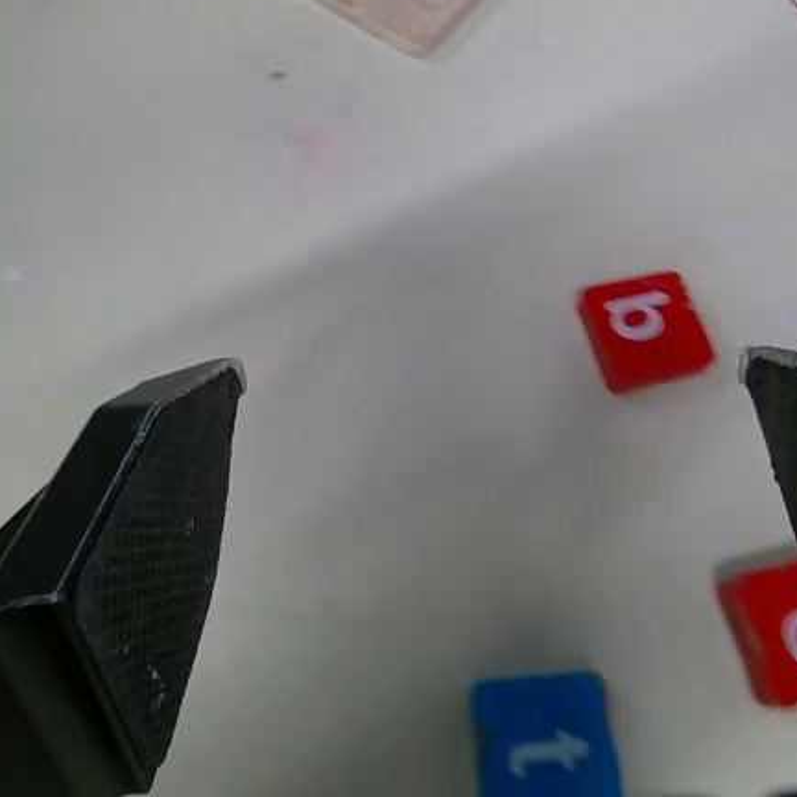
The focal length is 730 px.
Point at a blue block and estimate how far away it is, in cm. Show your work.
Position in the image: (543, 727)
Edges: (479, 745), (610, 733)
Size in pixels = √((610 - 479)² + (745 - 733)²) = 132 px
Actual size ≈ 2.9 cm
Distance = focal length × actual size / size in pixels = 730 × 2.9 / 132 = 16.0 cm
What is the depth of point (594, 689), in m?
0.16
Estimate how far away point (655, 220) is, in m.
0.23
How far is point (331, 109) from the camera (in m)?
0.24
